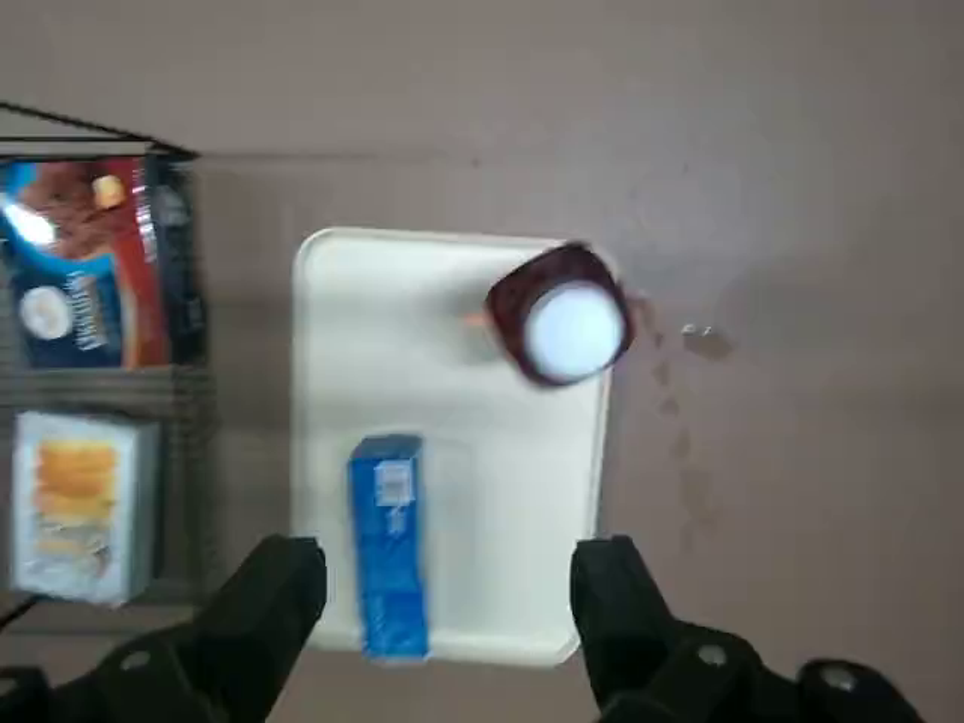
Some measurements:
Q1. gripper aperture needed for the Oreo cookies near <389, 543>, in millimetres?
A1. 55 millimetres

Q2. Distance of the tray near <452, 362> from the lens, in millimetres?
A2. 496 millimetres

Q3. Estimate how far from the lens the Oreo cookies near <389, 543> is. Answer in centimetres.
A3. 46.5 centimetres

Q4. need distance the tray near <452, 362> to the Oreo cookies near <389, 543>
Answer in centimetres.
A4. 15.6 centimetres

